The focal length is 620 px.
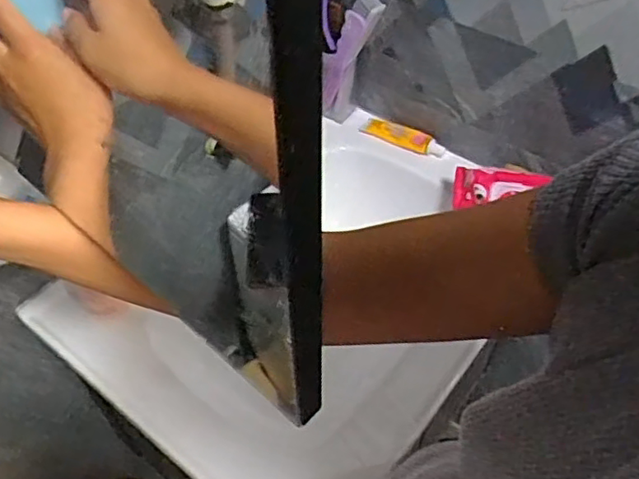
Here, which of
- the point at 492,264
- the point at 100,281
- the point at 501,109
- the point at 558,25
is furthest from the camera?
the point at 501,109

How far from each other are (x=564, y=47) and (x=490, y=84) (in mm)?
107

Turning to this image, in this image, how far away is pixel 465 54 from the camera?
0.797 meters

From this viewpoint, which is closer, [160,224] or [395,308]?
[395,308]

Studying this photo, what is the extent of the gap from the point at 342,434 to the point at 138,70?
44.5 centimetres

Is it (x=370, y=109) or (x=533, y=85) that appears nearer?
(x=533, y=85)

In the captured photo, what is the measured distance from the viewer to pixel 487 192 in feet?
2.608

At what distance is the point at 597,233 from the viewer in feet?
0.875

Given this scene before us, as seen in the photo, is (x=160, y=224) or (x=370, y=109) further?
(x=370, y=109)

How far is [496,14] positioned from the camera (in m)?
0.740

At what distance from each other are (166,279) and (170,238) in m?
0.067

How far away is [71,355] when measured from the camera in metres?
0.713

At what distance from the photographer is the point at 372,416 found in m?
0.682

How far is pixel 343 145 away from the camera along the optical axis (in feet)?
3.017

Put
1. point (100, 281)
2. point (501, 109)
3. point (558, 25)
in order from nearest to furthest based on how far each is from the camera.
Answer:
point (100, 281), point (558, 25), point (501, 109)

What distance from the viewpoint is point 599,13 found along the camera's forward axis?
2.200ft

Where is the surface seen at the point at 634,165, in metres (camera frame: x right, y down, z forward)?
(0.135, -0.032, 0.270)

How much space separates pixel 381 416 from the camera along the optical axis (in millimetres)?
680

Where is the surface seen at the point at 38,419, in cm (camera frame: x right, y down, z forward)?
(-40.1, 25.7, 86.0)

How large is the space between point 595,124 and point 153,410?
2.057 feet

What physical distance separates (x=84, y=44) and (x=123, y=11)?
0.036 metres

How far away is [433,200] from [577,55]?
274mm

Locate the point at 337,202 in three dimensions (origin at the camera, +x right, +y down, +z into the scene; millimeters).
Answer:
(26, -55, 922)
